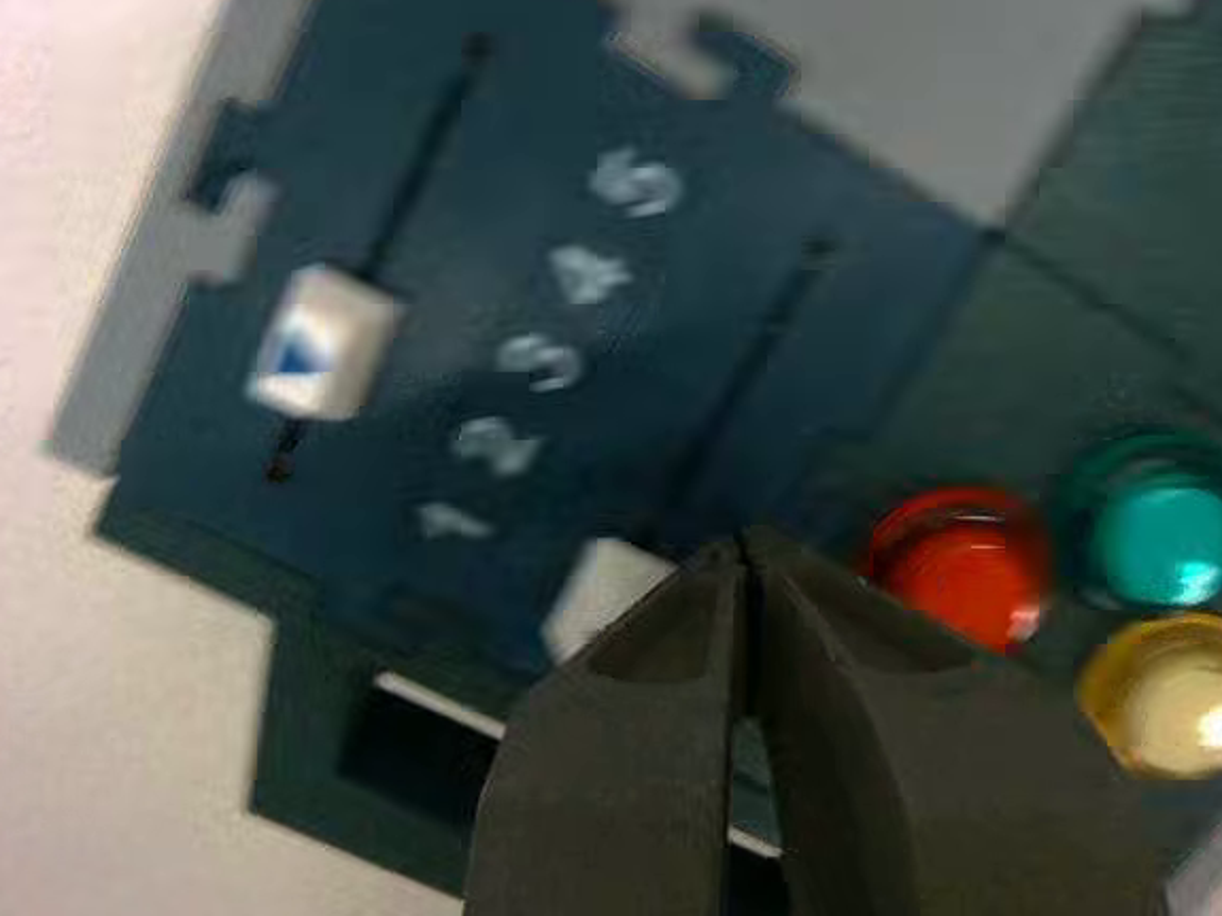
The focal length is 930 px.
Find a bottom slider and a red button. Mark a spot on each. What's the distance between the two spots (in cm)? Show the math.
Bottom slider: at (600, 594), depth ≈ 14.3 cm
Red button: at (963, 564), depth ≈ 14.4 cm
Difference across the image ≈ 5.7 cm
Depth difference = 14.4 − 14.3 = 0.1 cm
Distance = √(difference across the image² + depth difference²) = √(5.7² + 0.1²) = 5.7 cm
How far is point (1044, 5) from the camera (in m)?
0.13
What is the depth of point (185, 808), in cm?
16.2
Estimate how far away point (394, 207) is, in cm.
13.2
